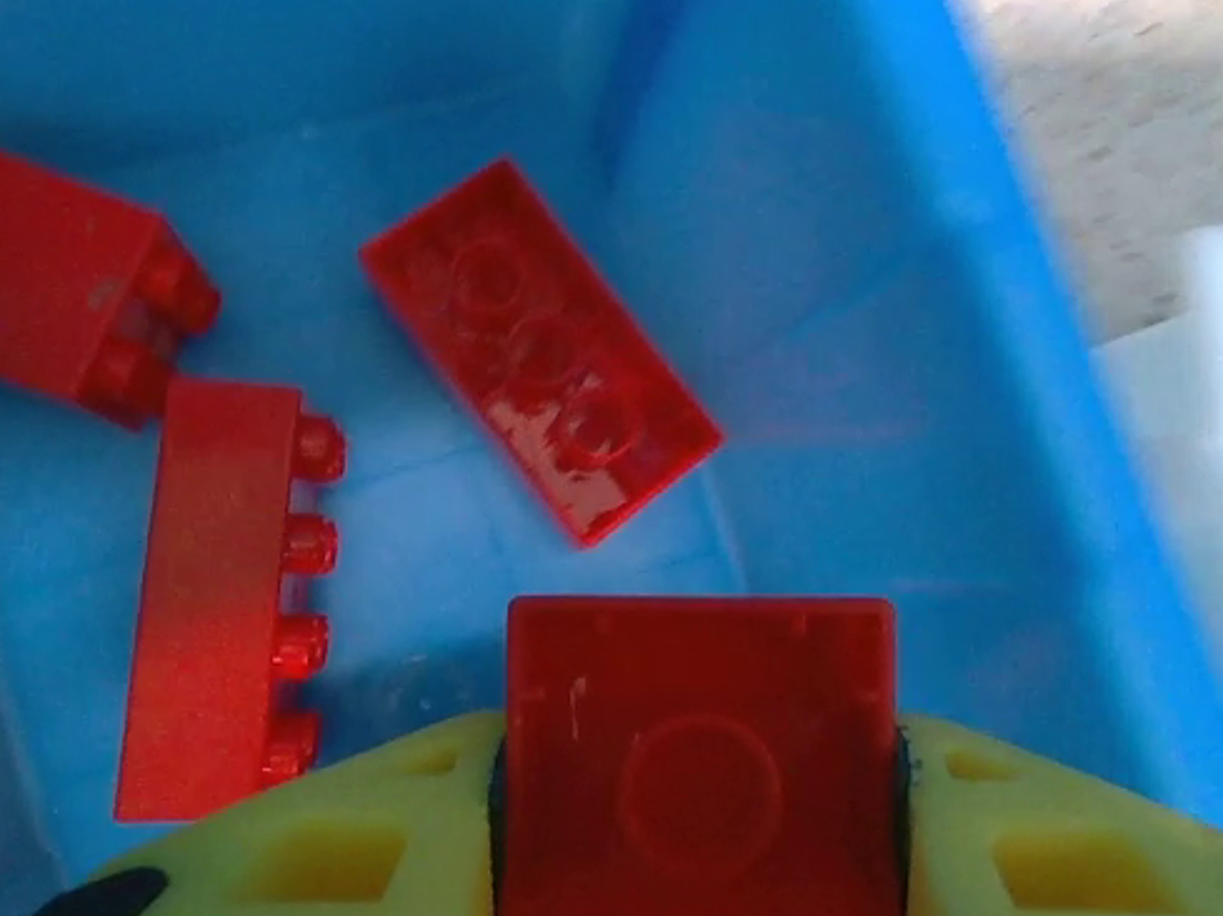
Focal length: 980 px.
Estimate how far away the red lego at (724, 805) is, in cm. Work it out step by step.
Physical size ≈ 3.0 cm
Edges: (503, 805), (899, 805)
Size in pixels = 899 − 503 = 396 px
Depth = focal length × physical size / size in pixels = 980 × 3.0 / 396 = 7.4 cm
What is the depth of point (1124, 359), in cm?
17.0
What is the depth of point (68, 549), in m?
0.165
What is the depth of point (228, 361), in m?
0.176
